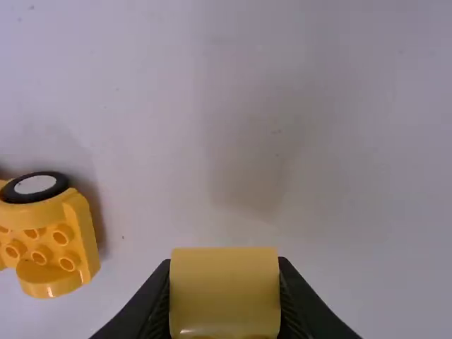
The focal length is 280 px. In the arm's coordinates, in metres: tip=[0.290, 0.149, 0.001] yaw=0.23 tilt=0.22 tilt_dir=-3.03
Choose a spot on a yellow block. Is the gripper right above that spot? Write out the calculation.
Yellow block: pixel (224, 292)
Where the gripper would land: (228, 274)
Offset right in the picture ≈ 0.003 m
Offset up in the picture ≈ 0.011 m, ignoring height (the point only appears below the landing spot because of the viewpoint)
Picture right, in the arm's axes = (cos(yaw), sin(yaw)) = (cos(0.23), sin(0.23)) = (0.974, 0.228)
Picture up, in the arm's axes = (-sin(yaw), cos(yaw)) = (-0.228, 0.974)
Move = offset right · picture right + offset up · picture up = 0.003 · (0.974, 0.228) + 0.011 · (-0.228, 0.974) = (0.000, 0.011) m
New position = tip + move = (0.290, 0.149) + (0.000, 0.011) = (0.290, 0.160) m
Distance to move = √(0.000² + 0.011²) = 0.011 m
Lined up (within 0.02 m)? 0.011 < 0.02, so yes
